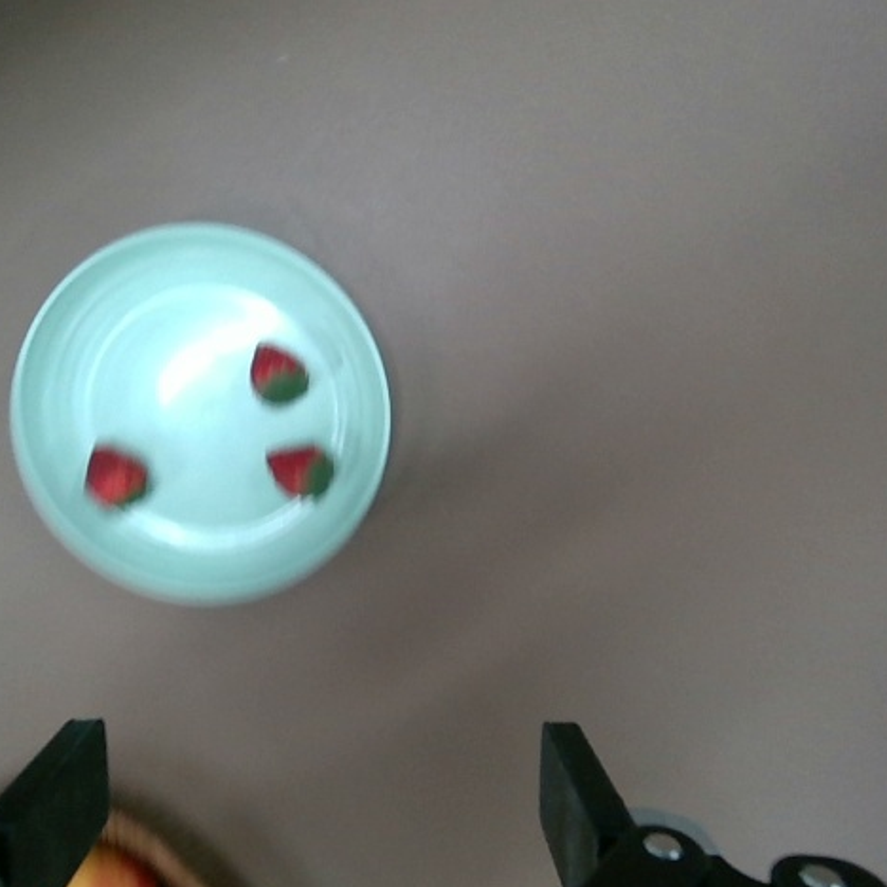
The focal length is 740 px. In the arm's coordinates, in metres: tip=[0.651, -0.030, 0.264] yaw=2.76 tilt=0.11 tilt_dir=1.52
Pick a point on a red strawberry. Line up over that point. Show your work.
Red strawberry: pixel (302, 470)
Going straight down, the gripper lands at: (339, 485)
Offset right in the picture ≈ -0.019 m
Offset up in the picture ≈ 0.013 m
Picture right, in the arm's axes = (cos(yaw), sin(yaw)) = (cos(2.76), sin(2.76)) = (-0.928, 0.372)
Picture up, in the arm's axes = (-sin(yaw), cos(yaw)) = (-0.372, -0.928)
Move = offset right × picture right + offset up × picture up = -0.019 × (-0.928, 0.372) + 0.013 × (-0.372, -0.928) = (0.013, -0.019) m
Target = tip + move = (0.651, -0.030) + (0.013, -0.019) = (0.664, -0.049) m
Distance to move = √(0.013² + (-0.019)²) = 0.023 m
Lined up already (within 0.02 m)? 0.023 ≥ 0.02, so no
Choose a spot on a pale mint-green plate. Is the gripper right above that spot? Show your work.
Pale mint-green plate: pixel (137, 351)
Going straight down, the gripper lands at: (339, 485)
Offset right in the picture ≈ -0.107 m
Offset up in the picture ≈ 0.077 m
Picture right, in the arm's axes = (cos(yaw), sin(yaw)) = (cos(2.76), sin(2.76)) = (-0.928, 0.372)
Picture up, in the arm's axes = (-sin(yaw), cos(yaw)) = (-0.372, -0.928)
Move = offset right × picture right + offset up × picture up = -0.107 × (-0.928, 0.372) + 0.077 × (-0.372, -0.928) = (0.071, -0.111) m
Target = tip + move = (0.651, -0.030) + (0.071, -0.111) = (0.722, -0.141) m
Distance to move = √(0.071² + (-0.111)²) = 0.132 m
Lined up (within 0.02 m)? 0.132 ≥ 0.02, so no
